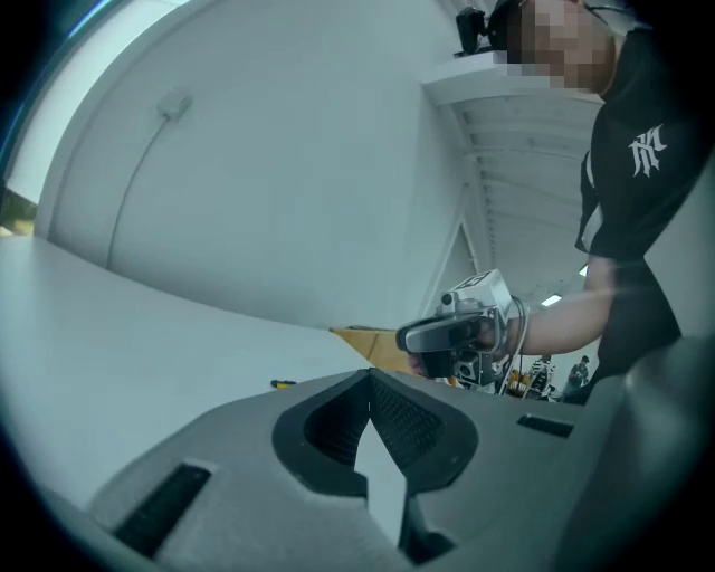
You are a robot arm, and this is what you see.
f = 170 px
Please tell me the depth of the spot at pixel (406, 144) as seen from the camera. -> 0.800 metres.
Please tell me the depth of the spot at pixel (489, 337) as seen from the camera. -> 0.183 metres.
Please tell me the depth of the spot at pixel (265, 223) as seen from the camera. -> 0.537 metres.
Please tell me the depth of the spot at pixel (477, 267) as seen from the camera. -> 3.025 metres.
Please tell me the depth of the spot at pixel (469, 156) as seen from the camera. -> 1.125 metres.
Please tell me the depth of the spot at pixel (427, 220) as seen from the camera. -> 1.170 metres.
